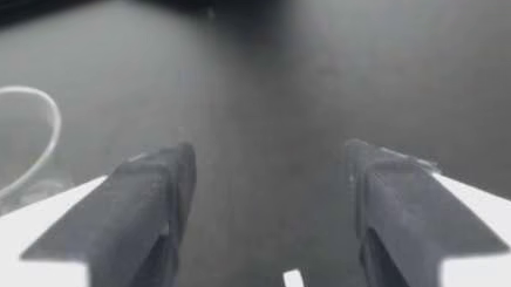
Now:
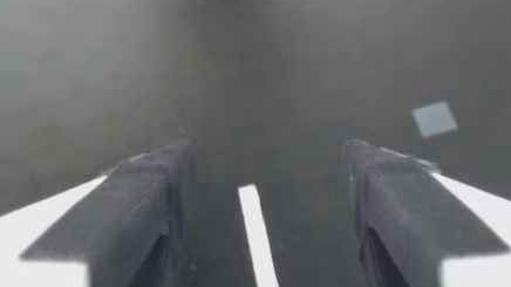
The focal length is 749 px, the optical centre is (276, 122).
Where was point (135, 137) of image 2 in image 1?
[188, 225]
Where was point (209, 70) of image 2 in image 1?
[255, 162]
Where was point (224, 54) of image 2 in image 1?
[268, 147]
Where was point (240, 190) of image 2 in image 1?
[285, 275]
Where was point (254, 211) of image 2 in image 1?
out of view
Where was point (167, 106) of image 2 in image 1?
[216, 195]
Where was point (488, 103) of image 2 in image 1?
out of view
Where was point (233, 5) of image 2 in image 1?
[276, 101]
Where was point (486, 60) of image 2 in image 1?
out of view
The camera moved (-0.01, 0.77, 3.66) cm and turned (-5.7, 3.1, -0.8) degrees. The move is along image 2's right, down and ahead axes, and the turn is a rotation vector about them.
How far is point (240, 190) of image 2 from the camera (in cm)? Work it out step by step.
Same point in image 1: (285, 275)
Lens distortion: small
With the camera's turn undone = (285, 275) rotated by (5.7, -3.1, 0.8) degrees = (243, 199)
Parallax in y = 199 − 190 = 9 px, too small to triangulate
Estimated depth ≈ 38.2 cm
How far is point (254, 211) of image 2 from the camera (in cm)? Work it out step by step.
Same point in image 1: out of view, so can't triangulate
Estimated depth ≈ 37.4 cm
